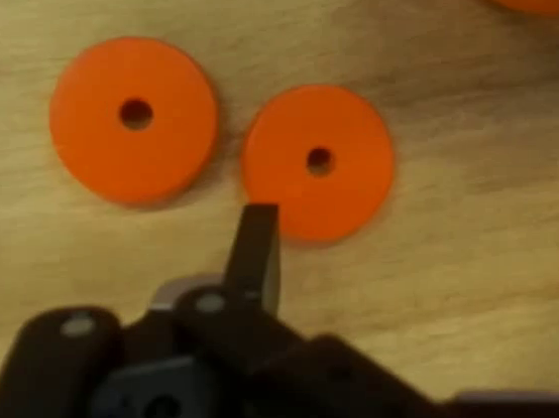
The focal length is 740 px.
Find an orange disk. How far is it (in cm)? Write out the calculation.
Position in the image: (318, 142)
Edges: (318, 85), (318, 241)
Size in the image = 241 - 85 = 156 px
Physical size: about 3.7 cm
Depth = focal length * physical size / size in the image = 740 * 3.7 / 156 = 17.6 cm
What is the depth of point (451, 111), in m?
0.193
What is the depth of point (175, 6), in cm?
17.6
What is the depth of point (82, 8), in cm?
17.1
